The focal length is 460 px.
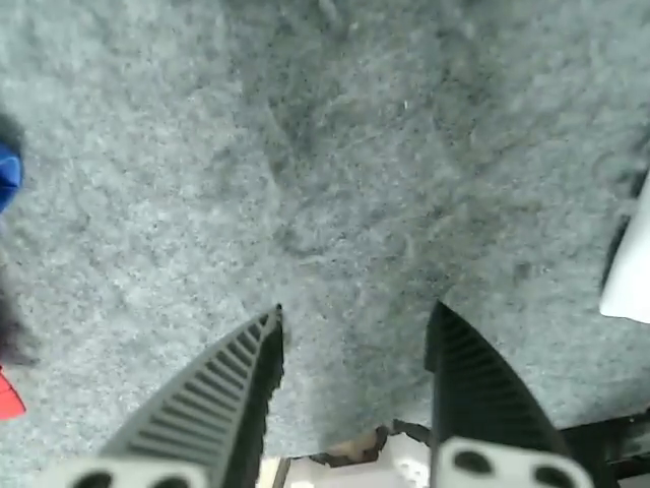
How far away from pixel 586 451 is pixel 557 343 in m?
0.092

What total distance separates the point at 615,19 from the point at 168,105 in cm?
13.6

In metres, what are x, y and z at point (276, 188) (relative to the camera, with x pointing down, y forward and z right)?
(-0.019, 0.158, -0.016)

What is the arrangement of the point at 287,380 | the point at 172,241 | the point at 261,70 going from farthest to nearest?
the point at 287,380 > the point at 172,241 > the point at 261,70

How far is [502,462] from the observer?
7.3 cm

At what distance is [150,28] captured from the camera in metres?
0.128

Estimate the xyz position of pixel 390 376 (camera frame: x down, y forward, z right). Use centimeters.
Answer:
(6.2, 21.7, 3.2)

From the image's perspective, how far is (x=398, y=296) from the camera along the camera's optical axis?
190mm

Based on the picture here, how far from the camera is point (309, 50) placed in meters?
0.134

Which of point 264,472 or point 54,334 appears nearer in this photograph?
point 54,334

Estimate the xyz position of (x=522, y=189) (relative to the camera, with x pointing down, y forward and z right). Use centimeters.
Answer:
(-2.0, 16.6, 7.2)

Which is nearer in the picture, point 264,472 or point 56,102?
point 56,102

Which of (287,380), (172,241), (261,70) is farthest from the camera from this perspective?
(287,380)

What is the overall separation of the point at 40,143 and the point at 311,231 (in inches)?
3.61

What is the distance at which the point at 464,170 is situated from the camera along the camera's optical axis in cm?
16.0

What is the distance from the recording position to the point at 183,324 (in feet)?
0.617

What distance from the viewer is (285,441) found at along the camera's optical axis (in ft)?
0.751

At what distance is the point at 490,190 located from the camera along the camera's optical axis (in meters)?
0.165

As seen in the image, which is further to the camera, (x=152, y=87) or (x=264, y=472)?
(x=264, y=472)

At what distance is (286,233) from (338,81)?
0.056m

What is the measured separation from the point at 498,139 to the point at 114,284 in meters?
0.149

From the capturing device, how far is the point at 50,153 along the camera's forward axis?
0.480 ft

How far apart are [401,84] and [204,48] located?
5.9cm
